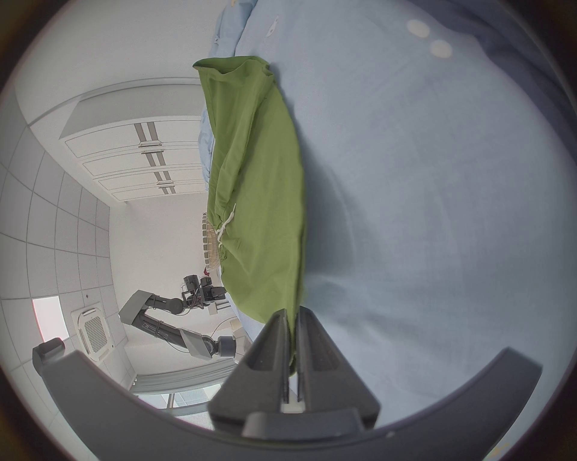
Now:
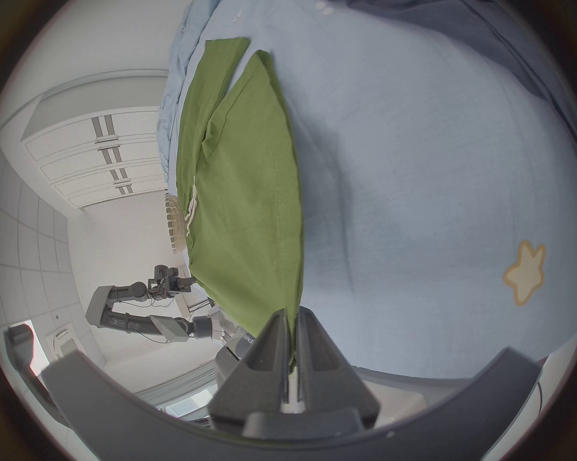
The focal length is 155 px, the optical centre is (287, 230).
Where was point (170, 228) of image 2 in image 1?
[206, 251]
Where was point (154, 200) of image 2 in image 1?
[196, 201]
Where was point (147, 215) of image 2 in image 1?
[188, 214]
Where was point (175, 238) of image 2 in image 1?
[210, 259]
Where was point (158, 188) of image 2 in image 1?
[200, 191]
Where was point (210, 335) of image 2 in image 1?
[233, 356]
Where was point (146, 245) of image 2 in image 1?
[185, 242]
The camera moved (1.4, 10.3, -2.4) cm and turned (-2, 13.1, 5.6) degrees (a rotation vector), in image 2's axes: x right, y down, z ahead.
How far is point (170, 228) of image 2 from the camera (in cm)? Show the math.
Same point in image 1: (206, 251)
Lens distortion: too large to triangulate
Estimated depth: about 48.2 cm
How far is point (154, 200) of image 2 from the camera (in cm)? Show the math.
Same point in image 1: (196, 201)
Lens distortion: too large to triangulate
Estimated depth: about 232.8 cm
